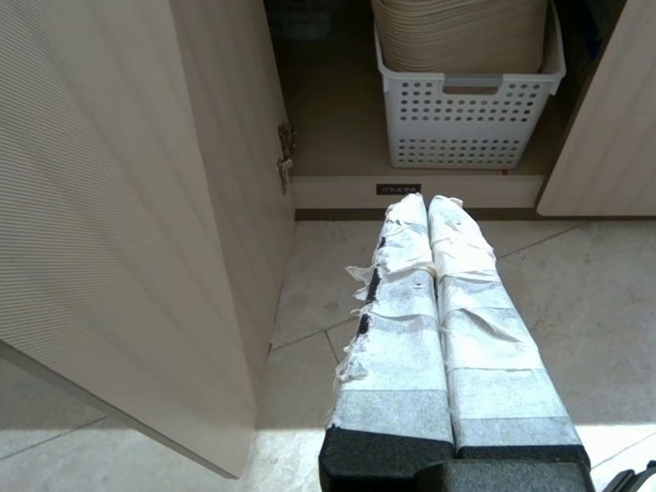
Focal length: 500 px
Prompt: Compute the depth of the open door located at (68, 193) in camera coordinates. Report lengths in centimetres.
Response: 26.7 centimeters

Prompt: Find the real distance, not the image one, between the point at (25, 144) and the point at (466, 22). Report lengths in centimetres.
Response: 56.2 centimeters

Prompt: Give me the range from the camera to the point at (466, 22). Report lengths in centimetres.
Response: 63.2 centimeters

